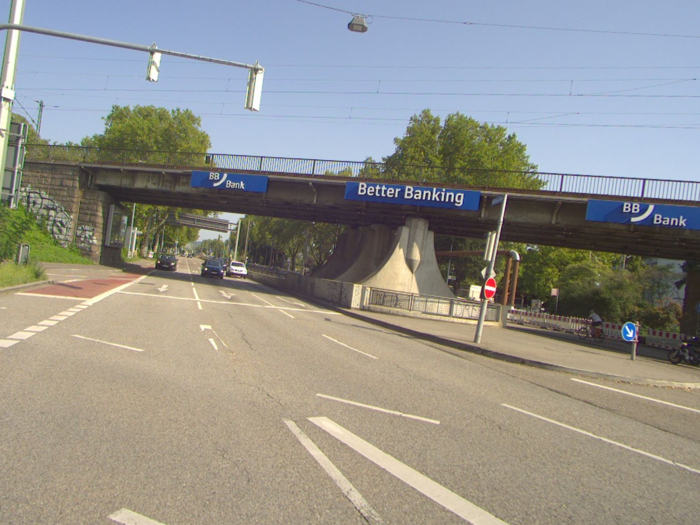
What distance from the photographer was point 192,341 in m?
8.33

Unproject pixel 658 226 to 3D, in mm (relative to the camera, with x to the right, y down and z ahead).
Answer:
(13473, -1494, 21086)

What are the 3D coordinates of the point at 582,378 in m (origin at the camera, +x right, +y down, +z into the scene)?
(5.20, 2.52, 10.55)

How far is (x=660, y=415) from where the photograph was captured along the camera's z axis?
25.7 ft

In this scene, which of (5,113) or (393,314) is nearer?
(5,113)

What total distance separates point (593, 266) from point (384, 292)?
27.0 m

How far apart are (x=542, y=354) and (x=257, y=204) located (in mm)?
20192

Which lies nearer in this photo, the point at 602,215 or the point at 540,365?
the point at 540,365

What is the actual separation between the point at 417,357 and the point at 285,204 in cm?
2079

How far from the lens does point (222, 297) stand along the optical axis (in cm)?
1939

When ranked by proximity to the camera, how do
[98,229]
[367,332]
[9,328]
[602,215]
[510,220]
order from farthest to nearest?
[98,229] → [510,220] → [602,215] → [367,332] → [9,328]

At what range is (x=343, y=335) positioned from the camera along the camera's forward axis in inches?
491

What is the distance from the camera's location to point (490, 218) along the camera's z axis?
76.5 feet

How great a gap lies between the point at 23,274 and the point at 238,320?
7.20m

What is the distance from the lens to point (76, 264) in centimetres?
2671

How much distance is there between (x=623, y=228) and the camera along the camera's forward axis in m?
21.9

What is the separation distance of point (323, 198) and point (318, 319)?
1103 cm

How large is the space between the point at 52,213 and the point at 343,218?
64.9 feet

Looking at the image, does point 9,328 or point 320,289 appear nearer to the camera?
point 9,328

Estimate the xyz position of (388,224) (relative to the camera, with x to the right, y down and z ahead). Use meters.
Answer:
(2.50, -2.43, 30.59)

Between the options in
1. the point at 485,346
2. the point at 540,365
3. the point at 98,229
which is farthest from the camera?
the point at 98,229

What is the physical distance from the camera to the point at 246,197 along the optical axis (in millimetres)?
26866

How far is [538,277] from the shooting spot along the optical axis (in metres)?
57.2
